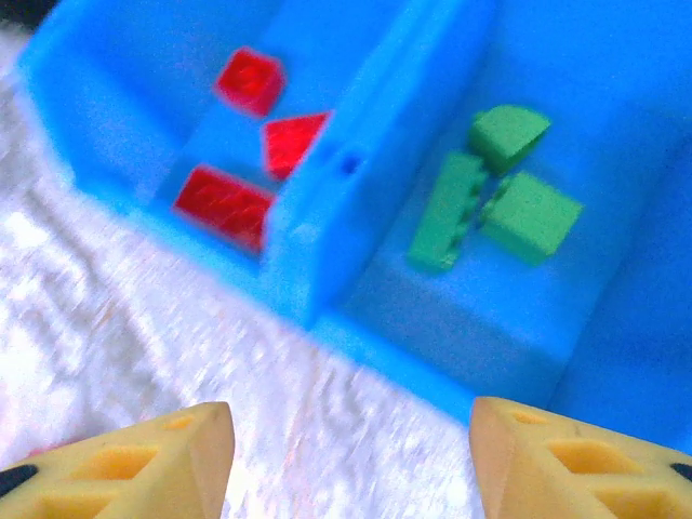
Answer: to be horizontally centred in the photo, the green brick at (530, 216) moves left.
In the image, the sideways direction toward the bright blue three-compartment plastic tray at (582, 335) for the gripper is right.
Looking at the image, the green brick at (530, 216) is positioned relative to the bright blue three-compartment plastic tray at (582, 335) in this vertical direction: up.
